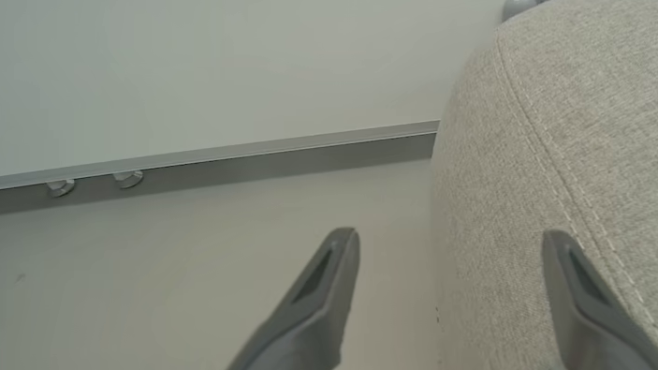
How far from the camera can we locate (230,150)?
700 mm

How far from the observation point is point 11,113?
0.677 m

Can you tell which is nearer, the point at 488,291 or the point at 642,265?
the point at 642,265

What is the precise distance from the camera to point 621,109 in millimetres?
161

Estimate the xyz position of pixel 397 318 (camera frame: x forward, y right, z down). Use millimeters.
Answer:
(522, 78, 157)

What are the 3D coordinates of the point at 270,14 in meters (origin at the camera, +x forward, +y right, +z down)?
(0.573, -0.062, -0.193)

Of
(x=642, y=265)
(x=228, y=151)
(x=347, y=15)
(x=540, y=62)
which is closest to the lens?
(x=642, y=265)

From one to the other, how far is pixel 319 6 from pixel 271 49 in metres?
0.079

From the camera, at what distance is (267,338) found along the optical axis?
0.081 m

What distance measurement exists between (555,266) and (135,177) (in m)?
0.810

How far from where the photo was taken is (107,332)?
60.3 cm

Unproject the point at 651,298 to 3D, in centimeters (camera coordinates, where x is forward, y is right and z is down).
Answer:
(10.9, 9.0, 3.1)

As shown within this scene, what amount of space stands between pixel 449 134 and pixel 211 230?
50.4cm

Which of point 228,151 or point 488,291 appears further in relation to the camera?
point 228,151

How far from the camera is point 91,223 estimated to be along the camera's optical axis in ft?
2.546

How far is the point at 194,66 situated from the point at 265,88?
0.084 m

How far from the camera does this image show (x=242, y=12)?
0.575 meters

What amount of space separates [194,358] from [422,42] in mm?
462

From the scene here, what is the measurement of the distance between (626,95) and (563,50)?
0.177ft

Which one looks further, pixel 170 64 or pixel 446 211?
pixel 170 64

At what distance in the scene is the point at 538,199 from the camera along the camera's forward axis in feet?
0.542

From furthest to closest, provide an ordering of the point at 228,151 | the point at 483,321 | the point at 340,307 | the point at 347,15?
1. the point at 228,151
2. the point at 347,15
3. the point at 483,321
4. the point at 340,307

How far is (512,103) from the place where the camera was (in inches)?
8.30
